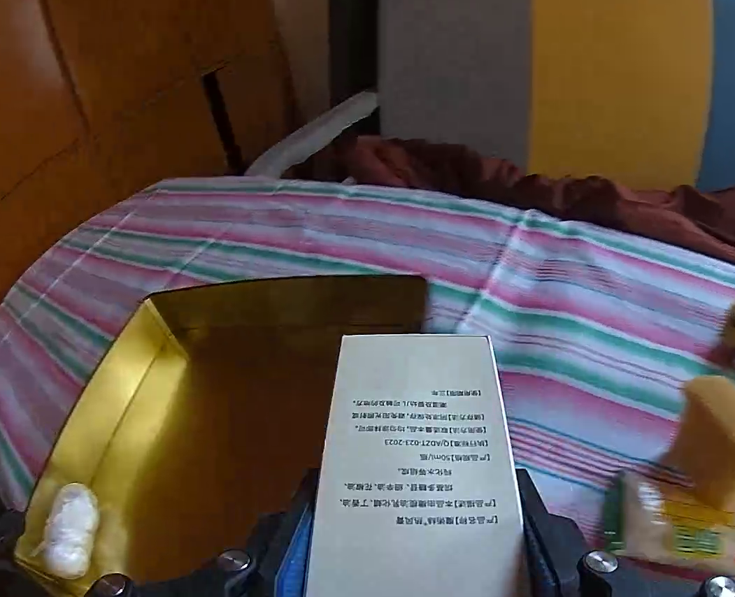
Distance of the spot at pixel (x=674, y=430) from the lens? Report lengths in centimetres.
23 centimetres
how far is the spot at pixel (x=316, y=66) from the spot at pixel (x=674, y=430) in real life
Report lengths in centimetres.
147 centimetres
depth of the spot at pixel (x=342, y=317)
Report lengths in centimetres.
35 centimetres
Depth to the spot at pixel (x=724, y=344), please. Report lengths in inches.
10 inches
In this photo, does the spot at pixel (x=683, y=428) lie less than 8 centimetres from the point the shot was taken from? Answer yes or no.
no
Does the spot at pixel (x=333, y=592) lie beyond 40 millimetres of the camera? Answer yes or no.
yes
